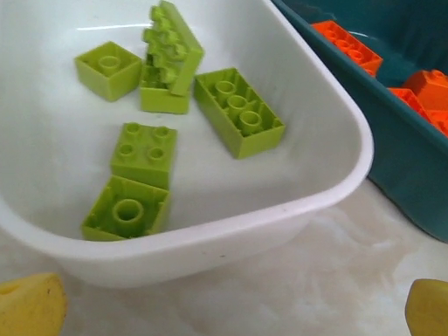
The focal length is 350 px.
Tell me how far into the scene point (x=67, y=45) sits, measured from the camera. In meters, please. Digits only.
0.265
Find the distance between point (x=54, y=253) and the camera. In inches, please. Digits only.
4.2
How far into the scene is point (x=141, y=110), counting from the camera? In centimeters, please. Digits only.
23.5
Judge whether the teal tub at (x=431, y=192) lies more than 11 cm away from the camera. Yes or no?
Yes
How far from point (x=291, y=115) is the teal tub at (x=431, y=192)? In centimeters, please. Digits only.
9.0
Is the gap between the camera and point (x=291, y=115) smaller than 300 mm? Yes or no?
Yes
